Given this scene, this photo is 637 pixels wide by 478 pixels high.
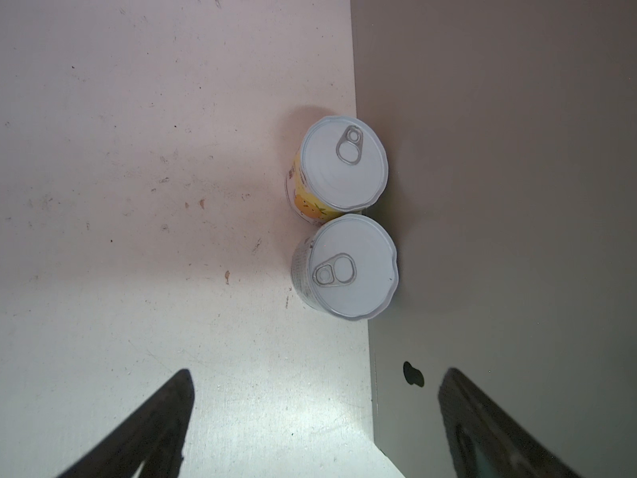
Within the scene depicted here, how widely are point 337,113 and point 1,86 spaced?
27.9cm

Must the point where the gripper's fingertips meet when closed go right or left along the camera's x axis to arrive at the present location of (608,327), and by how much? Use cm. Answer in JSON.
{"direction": "right", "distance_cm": 10.6}

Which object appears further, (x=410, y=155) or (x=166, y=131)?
(x=166, y=131)

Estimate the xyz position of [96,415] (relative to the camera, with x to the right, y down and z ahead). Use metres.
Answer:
(-0.160, 0.118, 0.192)

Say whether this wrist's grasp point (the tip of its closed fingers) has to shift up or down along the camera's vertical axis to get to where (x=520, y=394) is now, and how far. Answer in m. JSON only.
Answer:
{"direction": "down", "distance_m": 0.018}

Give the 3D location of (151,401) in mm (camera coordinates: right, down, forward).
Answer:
(-48, 43, 76)

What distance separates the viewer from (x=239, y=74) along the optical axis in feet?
0.853

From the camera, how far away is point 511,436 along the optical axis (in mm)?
66

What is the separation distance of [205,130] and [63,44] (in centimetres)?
12.7

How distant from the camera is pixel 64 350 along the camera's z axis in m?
0.191

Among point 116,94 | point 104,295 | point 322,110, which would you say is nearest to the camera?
point 104,295

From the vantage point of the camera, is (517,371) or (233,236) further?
(233,236)

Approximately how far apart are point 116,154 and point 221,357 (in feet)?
0.586

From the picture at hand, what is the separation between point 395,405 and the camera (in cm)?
21.6

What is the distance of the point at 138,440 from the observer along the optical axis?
66mm

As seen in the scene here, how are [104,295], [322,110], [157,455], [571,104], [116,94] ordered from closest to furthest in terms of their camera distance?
1. [157,455]
2. [571,104]
3. [104,295]
4. [116,94]
5. [322,110]

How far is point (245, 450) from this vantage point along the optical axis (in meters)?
0.216

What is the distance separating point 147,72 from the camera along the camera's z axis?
235mm

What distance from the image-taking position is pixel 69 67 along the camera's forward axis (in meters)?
0.217

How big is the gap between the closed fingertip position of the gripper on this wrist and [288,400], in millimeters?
160

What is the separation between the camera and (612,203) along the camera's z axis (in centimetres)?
9.7

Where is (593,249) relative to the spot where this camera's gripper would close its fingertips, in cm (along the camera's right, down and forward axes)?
(10.6, -4.6, 0.7)

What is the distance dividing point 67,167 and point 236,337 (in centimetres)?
18.4

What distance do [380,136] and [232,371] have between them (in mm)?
231

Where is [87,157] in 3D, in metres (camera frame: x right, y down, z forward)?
(-0.186, -0.061, 0.212)

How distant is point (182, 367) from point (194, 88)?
0.228 metres

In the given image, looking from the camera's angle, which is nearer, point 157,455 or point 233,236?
point 157,455
